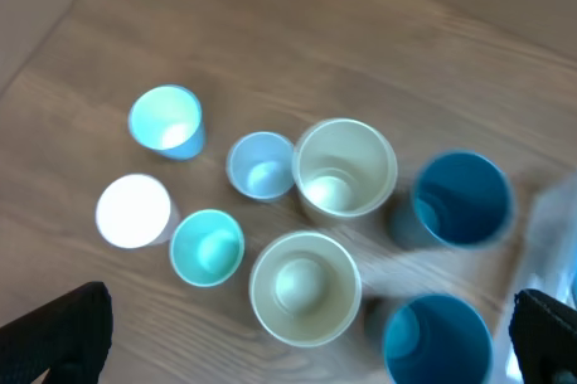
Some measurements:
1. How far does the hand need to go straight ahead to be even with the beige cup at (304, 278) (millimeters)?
309mm
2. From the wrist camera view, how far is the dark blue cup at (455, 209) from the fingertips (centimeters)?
40.5cm
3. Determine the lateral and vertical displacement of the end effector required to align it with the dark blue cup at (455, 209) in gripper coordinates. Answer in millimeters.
Right: 159mm, then down: 185mm
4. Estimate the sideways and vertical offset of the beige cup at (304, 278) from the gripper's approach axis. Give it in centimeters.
Left: 1.5cm, then down: 27.5cm
